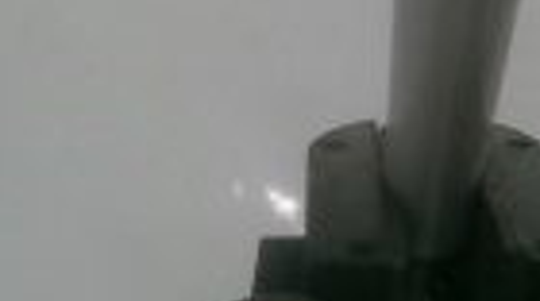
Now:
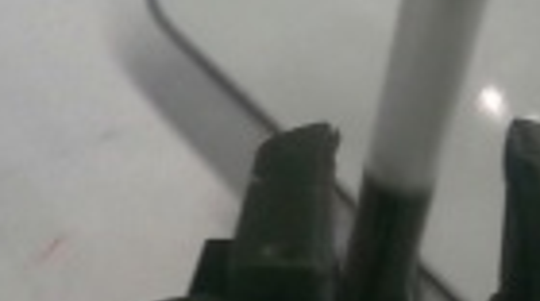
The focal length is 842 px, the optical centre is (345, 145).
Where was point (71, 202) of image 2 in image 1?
out of view
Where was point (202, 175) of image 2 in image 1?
out of view
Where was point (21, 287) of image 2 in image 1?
out of view
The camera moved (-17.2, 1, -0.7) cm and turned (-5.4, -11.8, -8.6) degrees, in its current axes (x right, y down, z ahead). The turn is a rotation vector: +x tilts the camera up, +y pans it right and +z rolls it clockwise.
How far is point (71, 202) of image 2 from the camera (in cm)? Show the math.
Same point in image 1: out of view, so can't triangulate
Estimated depth ≈ 27.4 cm
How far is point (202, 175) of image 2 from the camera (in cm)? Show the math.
Same point in image 1: out of view, so can't triangulate
Estimated depth ≈ 29.1 cm
